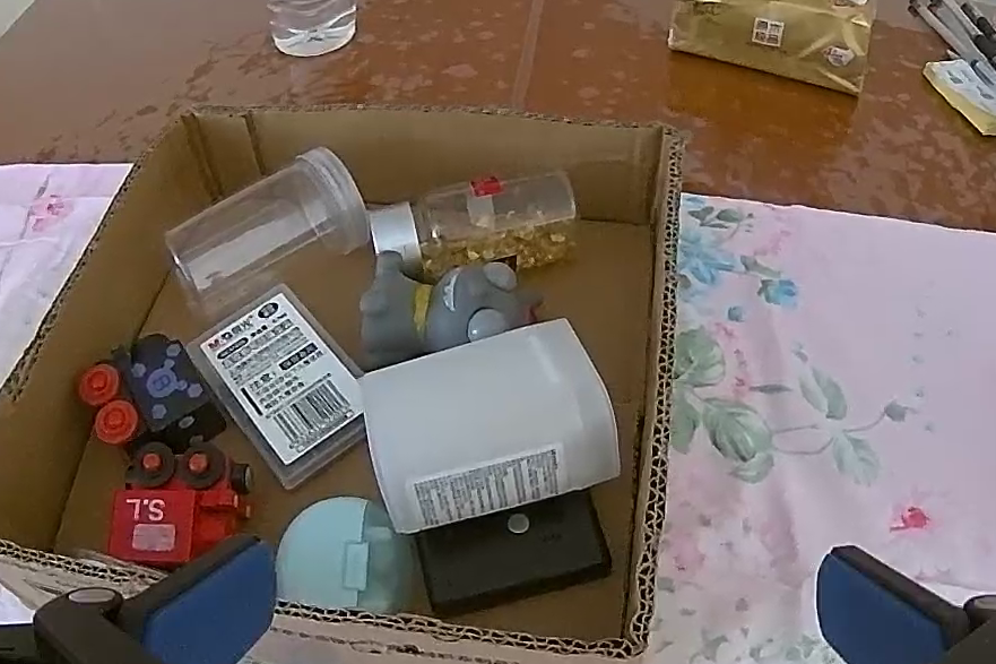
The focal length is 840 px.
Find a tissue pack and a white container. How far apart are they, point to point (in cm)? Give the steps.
Tissue pack: pixel (756, 13), depth ≈ 49.0 cm
White container: pixel (499, 422), depth ≈ 28.2 cm
Offset across the image ≈ 28.0 cm
Depth offset = 49.0 - 28.2 = 20.8 cm
Straight-line distance = sqrt(offset across the image^2 + depth offset^2) = sqrt(28.0^2 + 20.8^2) = 34.9 cm
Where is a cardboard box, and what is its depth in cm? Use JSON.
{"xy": [34, 488], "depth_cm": 29.5}
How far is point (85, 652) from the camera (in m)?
0.07
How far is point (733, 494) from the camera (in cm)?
33.9
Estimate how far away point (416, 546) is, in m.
0.30
